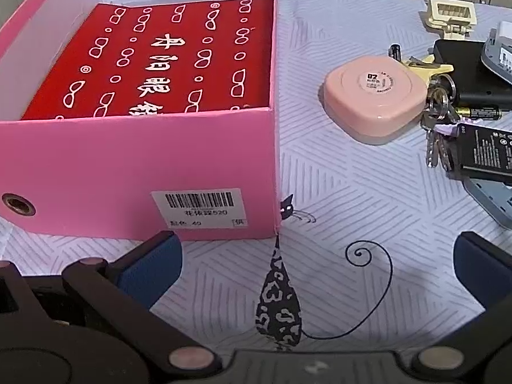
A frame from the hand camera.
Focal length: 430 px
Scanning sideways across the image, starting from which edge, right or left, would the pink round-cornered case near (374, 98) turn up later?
left
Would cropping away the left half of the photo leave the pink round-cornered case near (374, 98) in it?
yes
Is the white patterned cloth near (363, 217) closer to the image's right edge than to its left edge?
yes
